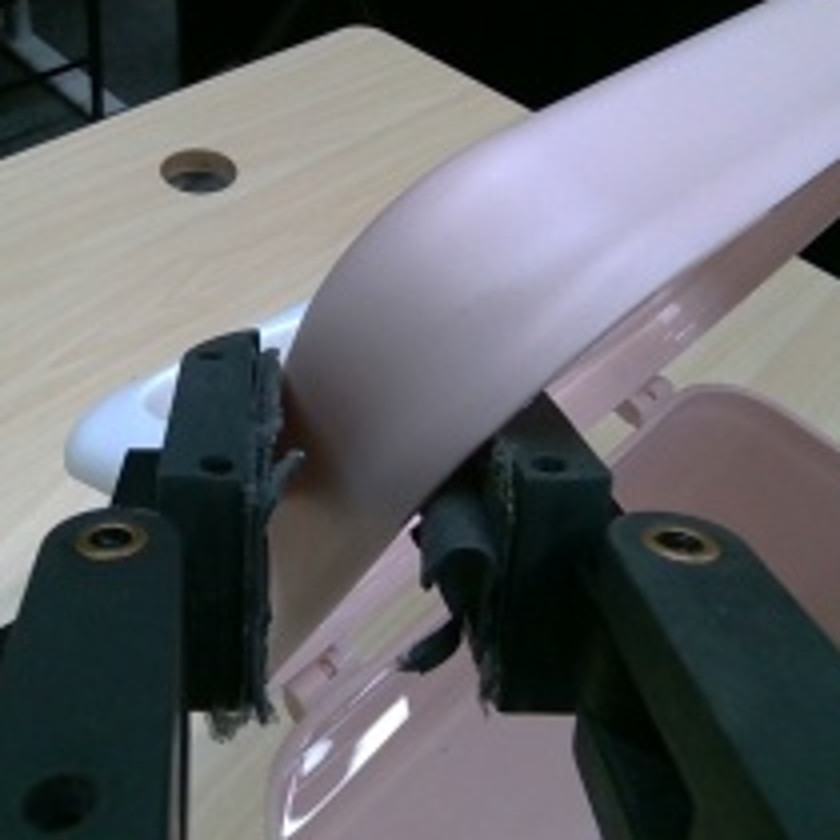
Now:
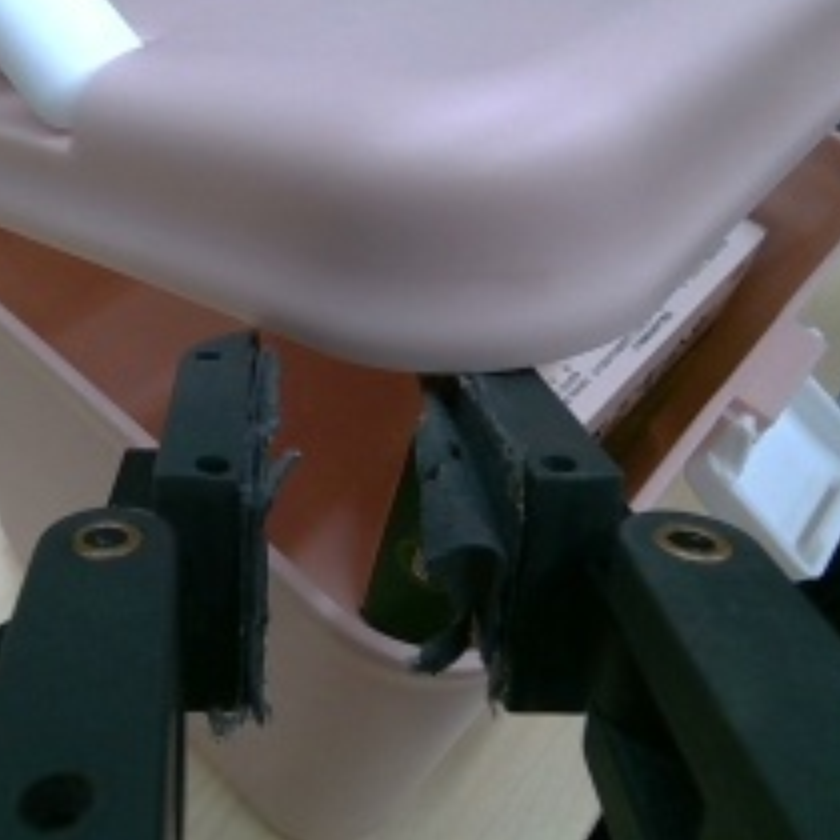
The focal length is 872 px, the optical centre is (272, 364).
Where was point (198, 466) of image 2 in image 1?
on the gripper
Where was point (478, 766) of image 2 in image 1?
out of view
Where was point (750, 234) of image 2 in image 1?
out of view
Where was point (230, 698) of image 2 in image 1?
on the gripper
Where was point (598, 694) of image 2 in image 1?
on the gripper
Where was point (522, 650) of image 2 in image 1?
on the gripper
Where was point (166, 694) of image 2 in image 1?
on the gripper
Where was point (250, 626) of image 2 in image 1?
on the gripper
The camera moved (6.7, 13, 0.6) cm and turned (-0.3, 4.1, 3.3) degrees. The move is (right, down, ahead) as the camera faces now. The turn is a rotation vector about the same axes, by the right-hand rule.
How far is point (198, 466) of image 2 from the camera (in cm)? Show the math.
Same point in image 1: it moves with the camera, so can't triangulate
Depth by eye ≈ 8.0 cm
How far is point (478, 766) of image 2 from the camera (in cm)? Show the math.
Same point in image 1: out of view, so can't triangulate
Depth by eye ≈ 24.0 cm
